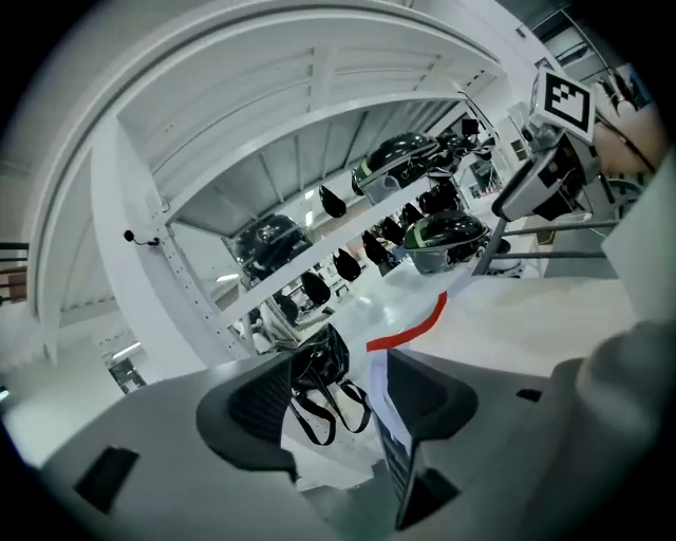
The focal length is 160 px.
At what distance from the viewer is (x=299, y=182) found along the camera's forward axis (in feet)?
2.971

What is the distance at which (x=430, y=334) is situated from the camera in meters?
0.230

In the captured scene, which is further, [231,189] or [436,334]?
[231,189]

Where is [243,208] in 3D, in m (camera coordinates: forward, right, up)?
(0.759, -0.507, 0.351)

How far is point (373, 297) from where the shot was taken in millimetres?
977

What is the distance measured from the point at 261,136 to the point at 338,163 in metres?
0.685

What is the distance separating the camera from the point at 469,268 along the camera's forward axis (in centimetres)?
59.1

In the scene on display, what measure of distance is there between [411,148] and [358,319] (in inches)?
33.69

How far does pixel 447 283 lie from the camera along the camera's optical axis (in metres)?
0.608

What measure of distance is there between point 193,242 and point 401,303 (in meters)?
2.900

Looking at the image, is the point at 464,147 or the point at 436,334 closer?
the point at 436,334

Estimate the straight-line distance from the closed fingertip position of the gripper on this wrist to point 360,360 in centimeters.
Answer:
53.4

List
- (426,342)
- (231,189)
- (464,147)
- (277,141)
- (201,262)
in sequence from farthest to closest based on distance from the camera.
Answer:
(201,262) → (464,147) → (231,189) → (277,141) → (426,342)

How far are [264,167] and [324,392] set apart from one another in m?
0.885

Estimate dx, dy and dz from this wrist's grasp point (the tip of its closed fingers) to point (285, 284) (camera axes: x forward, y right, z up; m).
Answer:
(0.358, -0.163, 0.019)

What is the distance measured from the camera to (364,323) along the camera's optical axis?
30.24 inches

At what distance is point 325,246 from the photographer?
0.482 metres

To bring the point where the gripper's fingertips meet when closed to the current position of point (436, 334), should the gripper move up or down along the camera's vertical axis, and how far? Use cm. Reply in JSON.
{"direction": "down", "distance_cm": 4.6}

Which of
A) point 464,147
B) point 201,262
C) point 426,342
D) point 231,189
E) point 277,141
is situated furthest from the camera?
point 201,262

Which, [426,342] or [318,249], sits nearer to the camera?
[426,342]

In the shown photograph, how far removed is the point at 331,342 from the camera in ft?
1.775

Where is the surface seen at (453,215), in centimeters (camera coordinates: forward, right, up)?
(67.7, 58.9, 29.5)

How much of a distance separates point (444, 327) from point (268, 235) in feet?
1.725

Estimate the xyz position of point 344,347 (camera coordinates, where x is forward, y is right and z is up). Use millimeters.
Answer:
(609, 31, -298)

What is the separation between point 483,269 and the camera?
55.3 cm

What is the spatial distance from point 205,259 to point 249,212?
9.246 ft

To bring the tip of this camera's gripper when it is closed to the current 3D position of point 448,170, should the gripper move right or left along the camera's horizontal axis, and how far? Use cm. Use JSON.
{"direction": "right", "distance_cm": 43.3}
